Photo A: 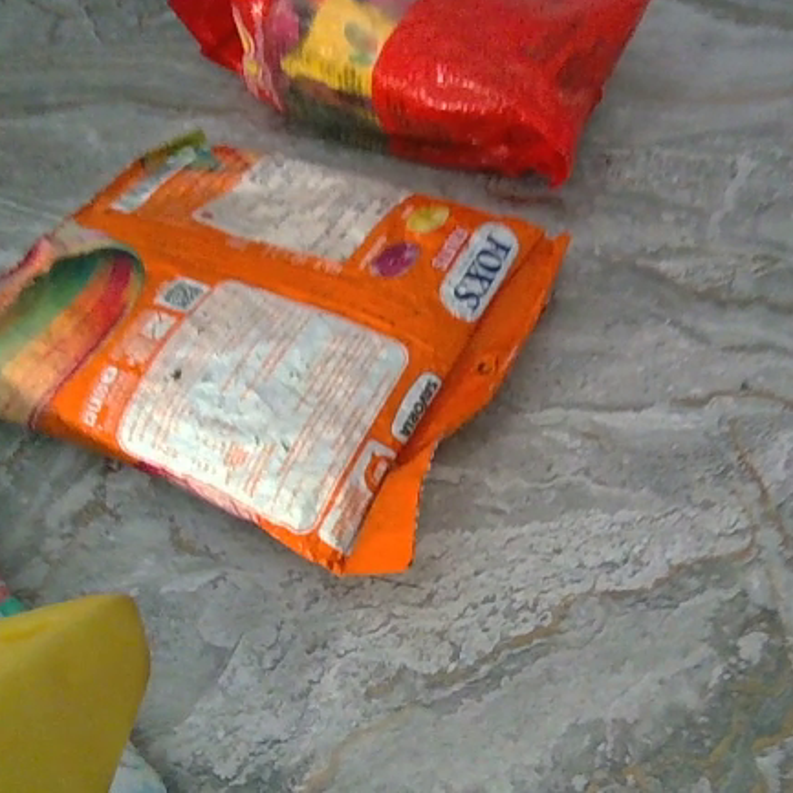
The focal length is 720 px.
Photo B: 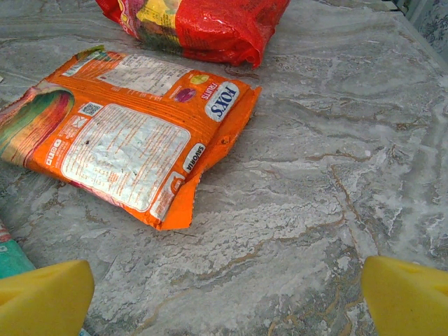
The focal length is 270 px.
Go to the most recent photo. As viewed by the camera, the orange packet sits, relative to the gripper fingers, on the left.
